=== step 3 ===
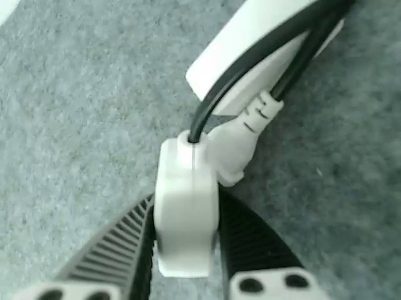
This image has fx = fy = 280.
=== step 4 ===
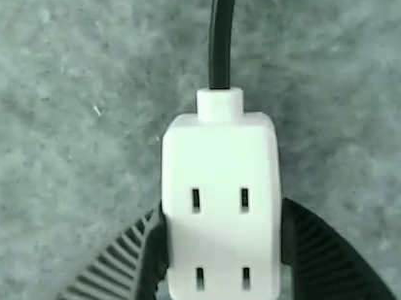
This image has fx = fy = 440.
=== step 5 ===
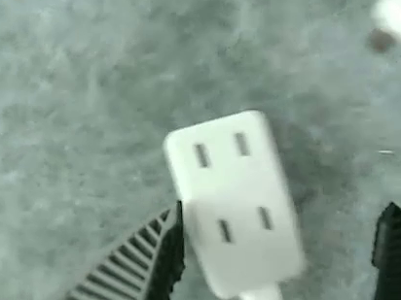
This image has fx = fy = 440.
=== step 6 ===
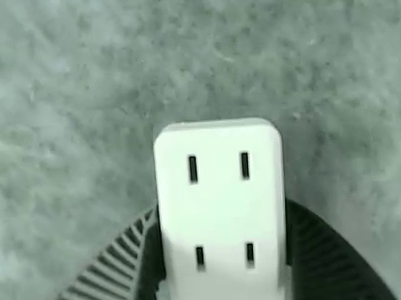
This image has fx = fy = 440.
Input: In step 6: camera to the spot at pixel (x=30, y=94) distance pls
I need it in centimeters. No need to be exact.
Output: 10 cm.
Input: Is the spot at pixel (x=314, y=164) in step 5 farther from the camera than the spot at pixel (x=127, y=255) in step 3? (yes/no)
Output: Yes.
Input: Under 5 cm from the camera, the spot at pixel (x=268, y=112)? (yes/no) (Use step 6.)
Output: No.
